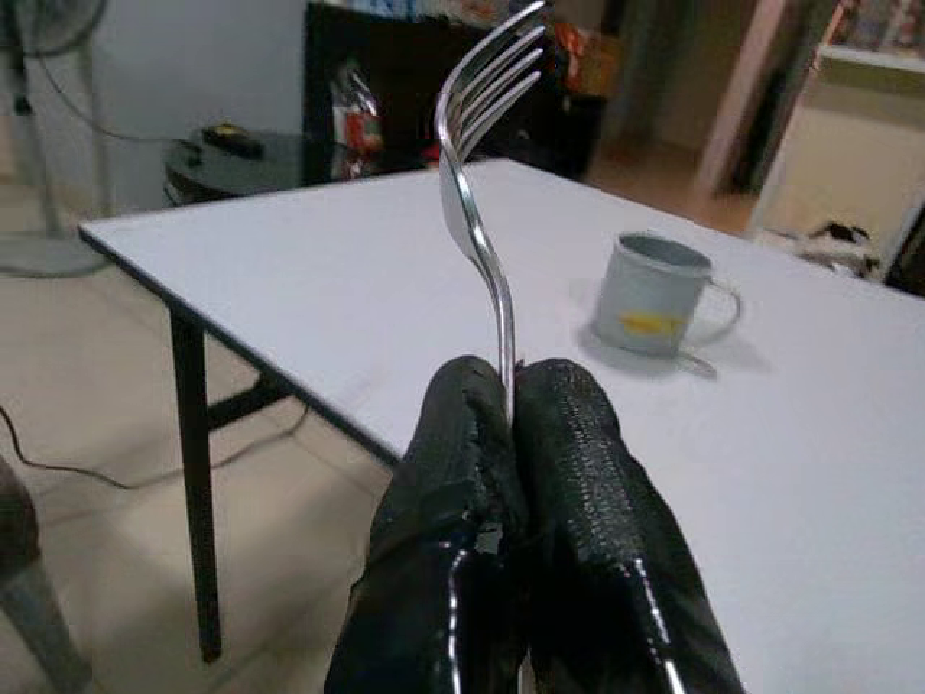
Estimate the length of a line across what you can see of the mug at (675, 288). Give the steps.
Physical size ≈ 8.8 cm
Endpoints: (653, 355), (689, 248)
Size in the image = √((689 − 653)² + (355 − 248)²) = 113 px
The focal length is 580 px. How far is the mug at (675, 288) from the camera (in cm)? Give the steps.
Depth = focal length × physical size ÷ size in the image = 580 × 8.8 ÷ 113 = 45.2 cm
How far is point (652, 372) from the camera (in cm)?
45.1
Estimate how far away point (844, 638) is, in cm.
27.3
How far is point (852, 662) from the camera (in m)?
0.26
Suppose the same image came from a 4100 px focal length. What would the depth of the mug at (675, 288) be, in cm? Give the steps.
Depth = focal length × physical size ÷ size in the image = 4100 × 8.8 ÷ 113 = 319.3 cm
